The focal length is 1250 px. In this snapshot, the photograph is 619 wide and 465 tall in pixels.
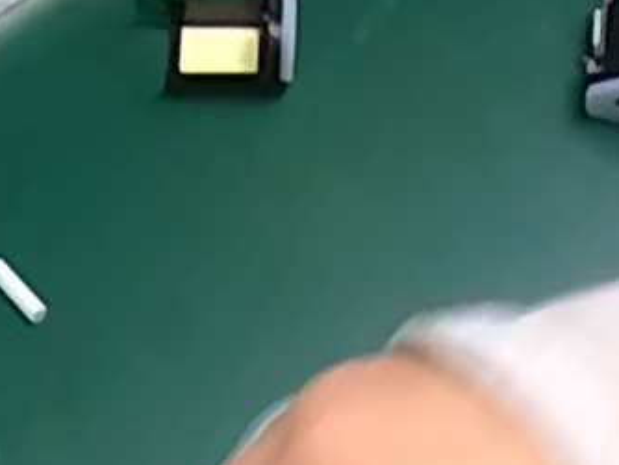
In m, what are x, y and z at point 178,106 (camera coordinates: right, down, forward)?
(-0.042, -0.040, 0.402)

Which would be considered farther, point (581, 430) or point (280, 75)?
point (280, 75)

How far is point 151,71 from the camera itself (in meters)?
0.41

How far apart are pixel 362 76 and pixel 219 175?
0.07m

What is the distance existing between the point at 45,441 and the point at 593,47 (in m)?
0.21

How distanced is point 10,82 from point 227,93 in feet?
0.23

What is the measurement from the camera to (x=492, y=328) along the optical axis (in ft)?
0.73

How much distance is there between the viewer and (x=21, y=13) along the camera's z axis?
1.382 ft

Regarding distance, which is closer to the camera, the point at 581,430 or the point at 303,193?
the point at 581,430

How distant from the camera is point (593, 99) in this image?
406 mm

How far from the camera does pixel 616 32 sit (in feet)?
1.36

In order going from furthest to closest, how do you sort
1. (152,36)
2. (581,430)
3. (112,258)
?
1. (152,36)
2. (112,258)
3. (581,430)

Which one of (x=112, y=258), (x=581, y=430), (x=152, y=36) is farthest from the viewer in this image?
(x=152, y=36)

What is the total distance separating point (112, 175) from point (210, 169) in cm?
3.1

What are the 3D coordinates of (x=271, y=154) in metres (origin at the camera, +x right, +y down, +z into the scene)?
(-0.012, -0.025, 0.403)

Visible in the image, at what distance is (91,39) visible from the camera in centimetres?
41.8

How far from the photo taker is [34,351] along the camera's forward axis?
35.1 centimetres

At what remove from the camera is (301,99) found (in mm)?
412

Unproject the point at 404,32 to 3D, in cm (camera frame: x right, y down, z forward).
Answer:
(3.2, -6.8, 44.0)

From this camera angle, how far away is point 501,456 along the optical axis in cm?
19.7

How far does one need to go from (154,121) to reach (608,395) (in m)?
0.23

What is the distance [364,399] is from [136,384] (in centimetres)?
15.6

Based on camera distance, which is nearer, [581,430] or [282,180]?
[581,430]
